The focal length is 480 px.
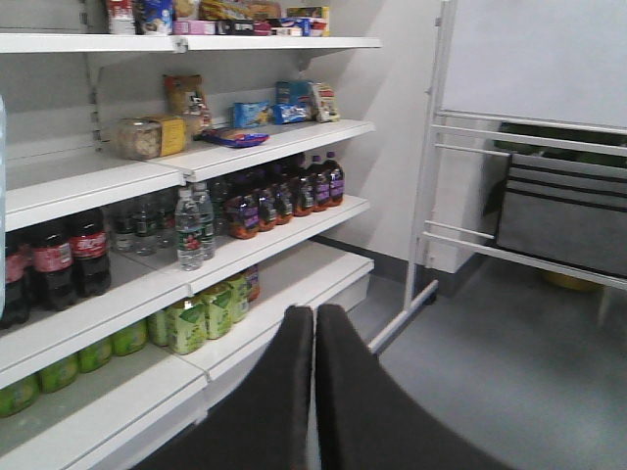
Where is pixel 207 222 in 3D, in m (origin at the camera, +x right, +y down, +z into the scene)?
(-0.280, 0.005, 1.300)

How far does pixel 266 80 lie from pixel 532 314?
134.2 centimetres

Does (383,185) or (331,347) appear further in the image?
(383,185)

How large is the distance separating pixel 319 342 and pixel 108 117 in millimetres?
1362

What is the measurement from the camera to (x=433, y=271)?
6.575 feet

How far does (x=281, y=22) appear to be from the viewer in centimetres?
146.6

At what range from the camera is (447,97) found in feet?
4.730

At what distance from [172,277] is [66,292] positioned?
25.5 cm

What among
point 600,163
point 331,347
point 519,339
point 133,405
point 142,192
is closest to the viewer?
point 331,347

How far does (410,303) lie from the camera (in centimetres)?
176.1

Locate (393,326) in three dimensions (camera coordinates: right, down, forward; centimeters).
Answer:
(27.9, 36.5, 167.7)

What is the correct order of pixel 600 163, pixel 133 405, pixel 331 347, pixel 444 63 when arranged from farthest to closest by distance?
pixel 444 63
pixel 600 163
pixel 133 405
pixel 331 347

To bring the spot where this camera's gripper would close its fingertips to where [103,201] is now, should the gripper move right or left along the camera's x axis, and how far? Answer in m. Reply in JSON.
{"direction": "left", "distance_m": 0.419}

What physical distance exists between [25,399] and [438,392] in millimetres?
1095

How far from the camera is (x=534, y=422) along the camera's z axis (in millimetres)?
1370

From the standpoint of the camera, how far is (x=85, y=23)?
3.909 feet

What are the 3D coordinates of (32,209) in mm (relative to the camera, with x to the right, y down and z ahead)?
(-501, -21, 882)

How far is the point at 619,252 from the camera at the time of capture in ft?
4.222

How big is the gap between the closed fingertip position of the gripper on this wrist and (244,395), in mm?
43

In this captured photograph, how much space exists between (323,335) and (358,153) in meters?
1.977

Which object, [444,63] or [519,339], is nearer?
[444,63]

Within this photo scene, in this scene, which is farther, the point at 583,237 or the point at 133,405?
the point at 583,237

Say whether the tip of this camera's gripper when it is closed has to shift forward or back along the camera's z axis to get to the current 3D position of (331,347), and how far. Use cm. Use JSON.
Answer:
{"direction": "back", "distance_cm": 2.6}

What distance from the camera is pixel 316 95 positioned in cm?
176.9

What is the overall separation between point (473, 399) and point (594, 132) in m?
0.821

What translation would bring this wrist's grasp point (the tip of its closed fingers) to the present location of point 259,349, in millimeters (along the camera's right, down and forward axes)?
(-159, 355, 1341)

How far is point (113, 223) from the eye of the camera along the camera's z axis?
1.355 metres
